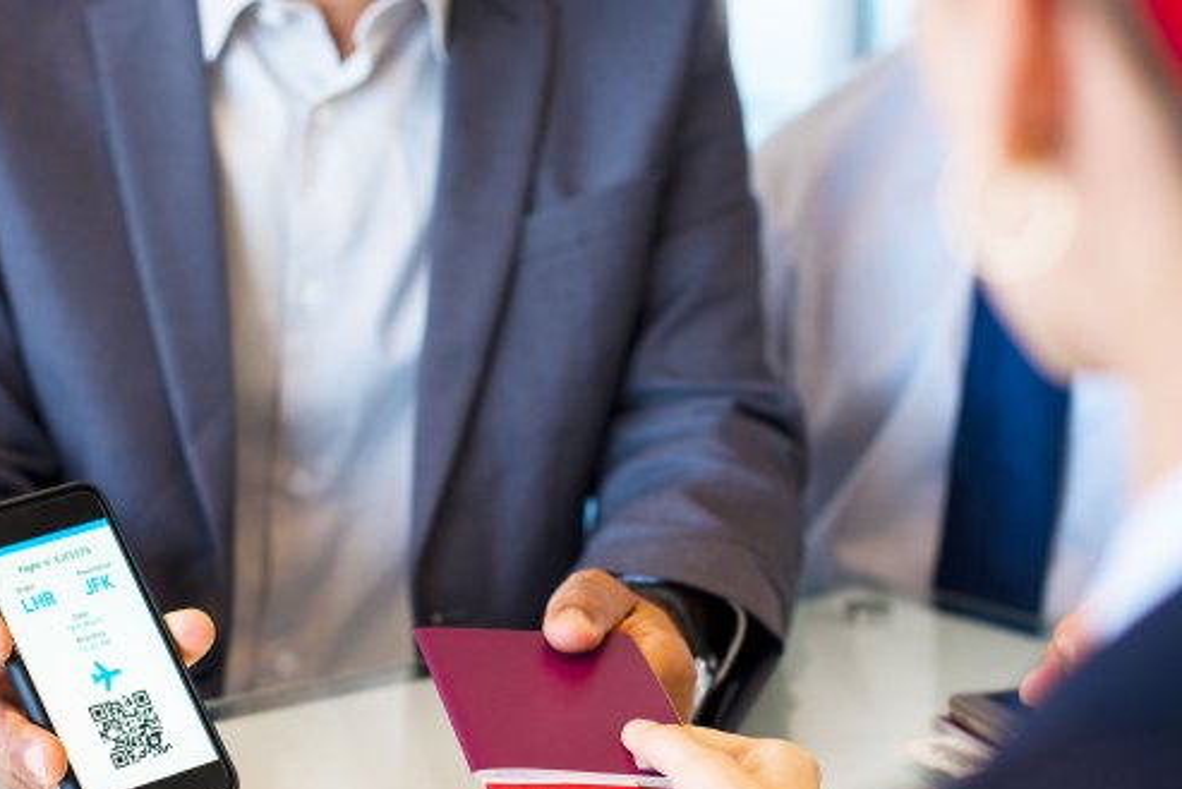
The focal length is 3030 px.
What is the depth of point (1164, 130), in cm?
79.9
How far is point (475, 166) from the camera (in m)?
1.499
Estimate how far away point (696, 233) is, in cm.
155.7
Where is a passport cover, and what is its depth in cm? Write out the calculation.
Position in the image: (545, 711)
Edges: (420, 653), (667, 783)
Span in pixels = sqrt((667 - 420)^2 + (783 - 653)^2) = 279 px
True span: about 10.7 cm
Depth = focal length * true span / span in pixels = 3030 * 10.7 / 279 = 116.2 cm
